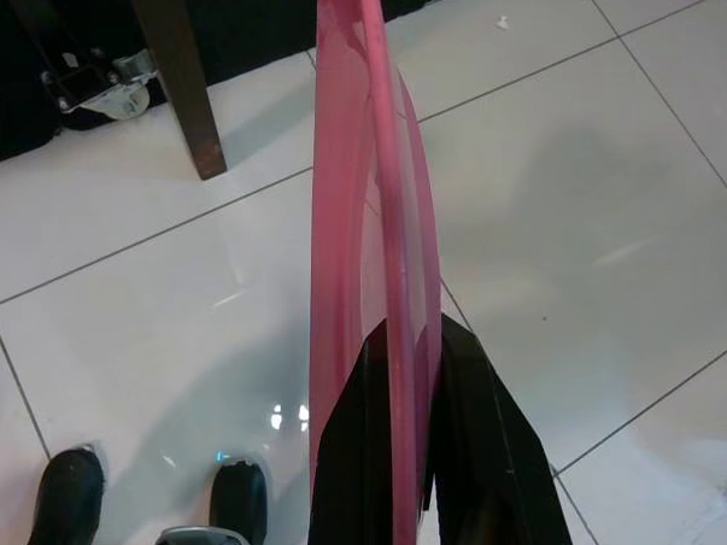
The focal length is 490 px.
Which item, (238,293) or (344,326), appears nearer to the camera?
(344,326)

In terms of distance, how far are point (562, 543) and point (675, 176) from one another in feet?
3.22

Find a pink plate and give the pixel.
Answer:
[365, 227]

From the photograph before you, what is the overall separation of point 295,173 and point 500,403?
2.326 ft

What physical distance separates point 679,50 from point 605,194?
1.089 feet

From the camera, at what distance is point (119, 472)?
0.63 meters

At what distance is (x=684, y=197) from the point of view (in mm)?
859

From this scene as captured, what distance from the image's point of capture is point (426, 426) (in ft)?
0.24

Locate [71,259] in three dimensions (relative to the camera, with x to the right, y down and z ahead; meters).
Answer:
(-0.414, -0.018, 0.679)

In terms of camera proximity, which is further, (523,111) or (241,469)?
(523,111)

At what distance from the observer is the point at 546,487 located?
66 millimetres

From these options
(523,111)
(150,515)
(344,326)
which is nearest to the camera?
(344,326)

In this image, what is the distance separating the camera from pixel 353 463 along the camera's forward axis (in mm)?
68

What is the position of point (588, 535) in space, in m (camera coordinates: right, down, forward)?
(0.325, 0.379, 0.697)

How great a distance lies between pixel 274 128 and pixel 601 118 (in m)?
0.57

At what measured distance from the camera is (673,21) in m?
0.91

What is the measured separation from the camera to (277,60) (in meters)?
0.79

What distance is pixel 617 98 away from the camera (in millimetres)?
867
